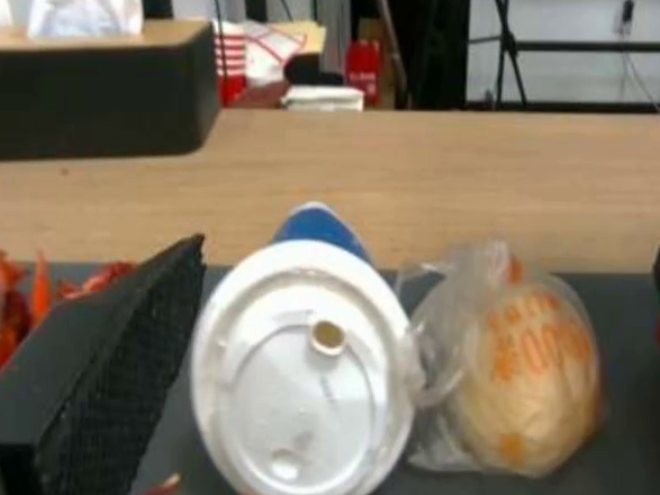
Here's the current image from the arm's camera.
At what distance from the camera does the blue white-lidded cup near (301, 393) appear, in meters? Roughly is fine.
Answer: 0.21m
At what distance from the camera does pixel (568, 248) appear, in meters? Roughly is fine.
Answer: 0.37m
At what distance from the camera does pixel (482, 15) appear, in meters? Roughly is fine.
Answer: 2.39m
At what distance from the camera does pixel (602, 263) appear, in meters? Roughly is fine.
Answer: 0.36m
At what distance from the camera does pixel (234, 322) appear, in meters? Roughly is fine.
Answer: 0.21m
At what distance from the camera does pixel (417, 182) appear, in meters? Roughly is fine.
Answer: 0.46m
